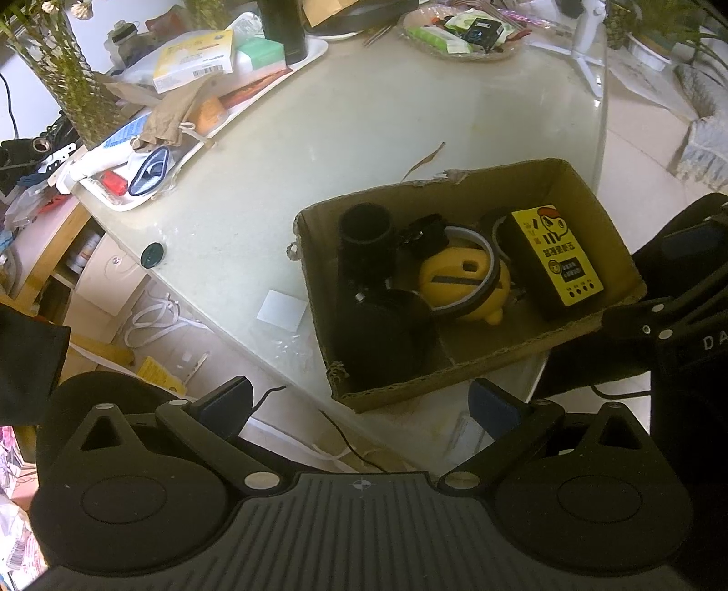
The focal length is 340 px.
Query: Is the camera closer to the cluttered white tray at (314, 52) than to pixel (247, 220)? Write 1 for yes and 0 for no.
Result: 0
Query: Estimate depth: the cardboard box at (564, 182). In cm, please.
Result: around 24.0 centimeters
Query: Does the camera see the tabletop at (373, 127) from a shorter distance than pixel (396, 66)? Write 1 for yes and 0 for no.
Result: 1
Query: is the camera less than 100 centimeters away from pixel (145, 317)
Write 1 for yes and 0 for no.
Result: 1
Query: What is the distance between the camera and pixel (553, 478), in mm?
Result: around 55 millimeters
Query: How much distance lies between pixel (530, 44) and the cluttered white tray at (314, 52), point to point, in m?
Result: around 0.421 meters
